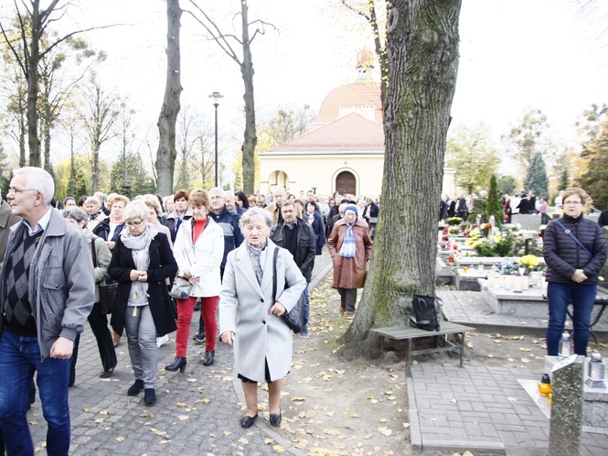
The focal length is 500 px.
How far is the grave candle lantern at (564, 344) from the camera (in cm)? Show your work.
Opposite edges: (565, 331), (565, 357)
True size ≈ 25.8 cm
Size in pixels = 357 − 331 = 26 px
Distance = focal length × true size ÷ size in pixels = 500 × 25.8 ÷ 26 = 496.2 cm
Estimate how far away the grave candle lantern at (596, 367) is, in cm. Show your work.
Opposite edges: (595, 350), (596, 388)
True size ≈ 32.5 cm
Size in pixels = √((596 − 595)² + (388 − 350)²) = 38 px
Distance = focal length × true size ÷ size in pixels = 500 × 32.5 ÷ 38 = 427.6 cm
